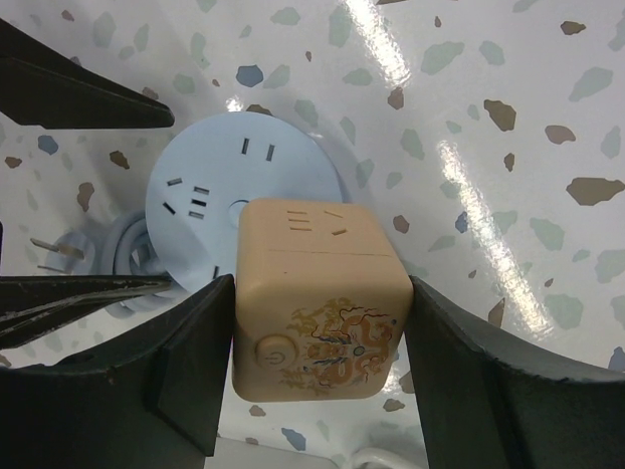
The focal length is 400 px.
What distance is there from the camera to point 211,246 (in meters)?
0.20

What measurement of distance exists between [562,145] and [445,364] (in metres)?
0.15

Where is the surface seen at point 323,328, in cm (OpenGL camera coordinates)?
(0.3, -3.0, -12.4)

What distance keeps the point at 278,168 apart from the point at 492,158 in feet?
0.35

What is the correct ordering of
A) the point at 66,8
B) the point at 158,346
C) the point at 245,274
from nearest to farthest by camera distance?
the point at 158,346 → the point at 245,274 → the point at 66,8

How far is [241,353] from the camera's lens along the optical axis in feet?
0.41

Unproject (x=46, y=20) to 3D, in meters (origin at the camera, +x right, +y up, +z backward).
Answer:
(-0.162, 0.130, -0.244)

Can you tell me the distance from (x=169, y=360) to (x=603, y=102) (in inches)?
8.42

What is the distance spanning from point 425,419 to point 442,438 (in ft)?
0.05

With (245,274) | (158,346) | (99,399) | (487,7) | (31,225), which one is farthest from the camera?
(31,225)

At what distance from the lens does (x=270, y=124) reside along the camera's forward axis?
19.0 cm

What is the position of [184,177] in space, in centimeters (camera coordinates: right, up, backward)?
(-6.3, 2.8, -19.7)

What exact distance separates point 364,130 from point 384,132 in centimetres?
1.1

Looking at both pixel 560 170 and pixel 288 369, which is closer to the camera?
pixel 288 369

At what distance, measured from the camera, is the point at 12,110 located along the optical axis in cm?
18.4

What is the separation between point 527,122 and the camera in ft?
0.63

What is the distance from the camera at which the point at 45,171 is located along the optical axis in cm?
26.3

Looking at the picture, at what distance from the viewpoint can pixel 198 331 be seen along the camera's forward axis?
0.334ft

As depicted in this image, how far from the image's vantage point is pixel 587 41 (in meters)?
0.18

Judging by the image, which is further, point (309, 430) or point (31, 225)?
point (31, 225)

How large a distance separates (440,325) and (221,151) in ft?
0.45

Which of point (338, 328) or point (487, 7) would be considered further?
point (487, 7)

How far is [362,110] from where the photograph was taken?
0.685 feet
